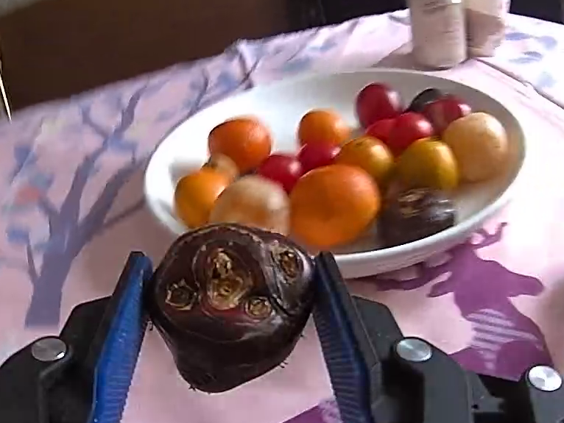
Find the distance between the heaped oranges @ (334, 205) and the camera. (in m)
0.215 m

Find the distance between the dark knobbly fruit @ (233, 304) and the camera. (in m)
0.104 m

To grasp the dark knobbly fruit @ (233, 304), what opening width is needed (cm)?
4.3 cm

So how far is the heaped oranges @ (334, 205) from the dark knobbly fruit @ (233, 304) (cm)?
12.2 cm

